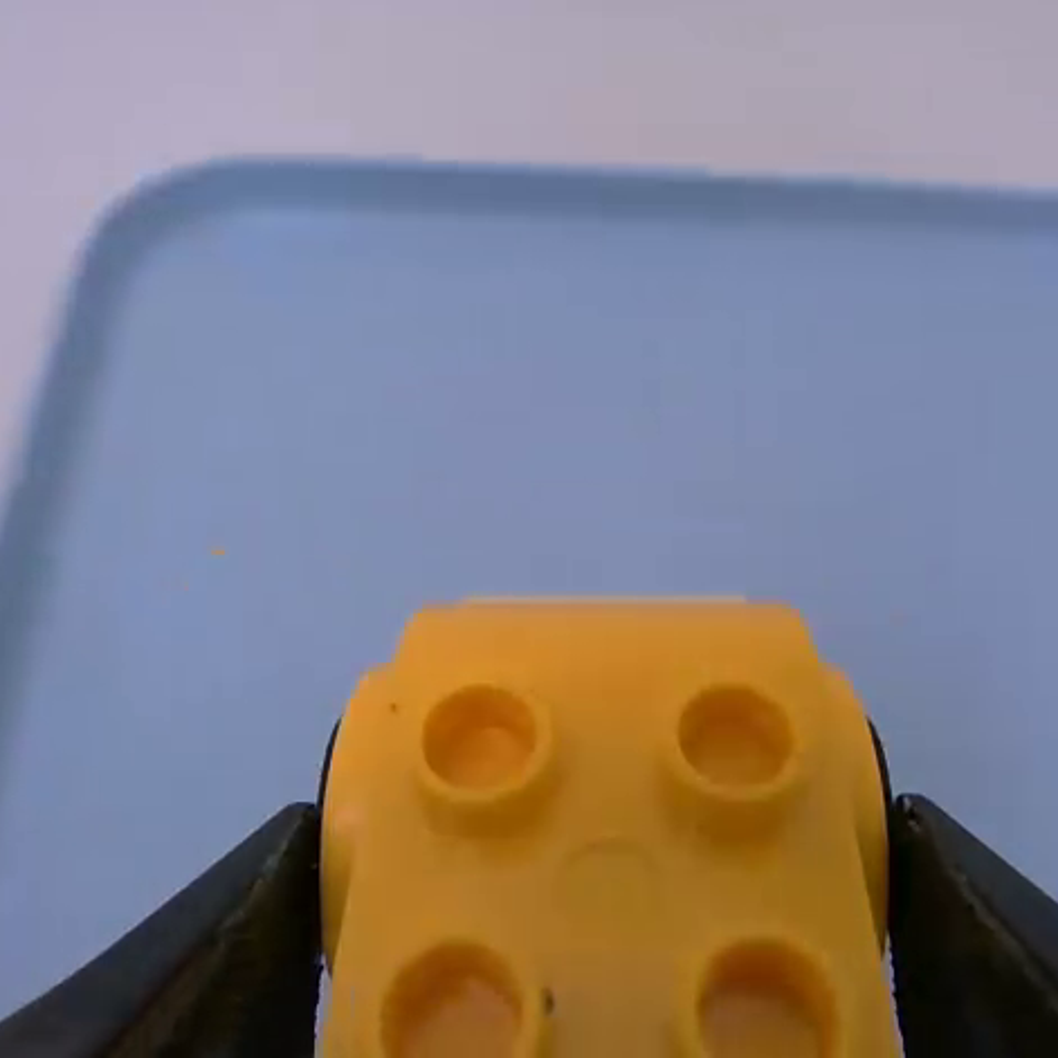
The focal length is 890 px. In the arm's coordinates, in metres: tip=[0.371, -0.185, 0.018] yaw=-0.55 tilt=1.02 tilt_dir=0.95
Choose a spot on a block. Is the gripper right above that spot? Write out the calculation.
Block: pixel (607, 881)
Spot straight below the gripper: (611, 852)
Error right in the image: about -0.002 m
Error up in the image: about -0.006 m
Image right, in the arm's axes = (cos(yaw), sin(yaw)) = (cos(-0.55), sin(-0.55)) = (0.853, -0.523)
Image up, in the arm's axes = (-sin(yaw), cos(yaw)) = (0.523, 0.853)
Move = error right * image right + error up * image up = -0.002 * (0.853, -0.523) + (-0.006) * (0.523, 0.853) = (-0.005, -0.004) m
New position = tip + move = (0.371, -0.185) + (-0.005, -0.004) = (0.366, -0.189) m
Distance to move = sqrt((-0.005)^2 + (-0.004)^2) = 0.006 m
Lined up (within 0.02 m)? 0.006 < 0.02, so yes
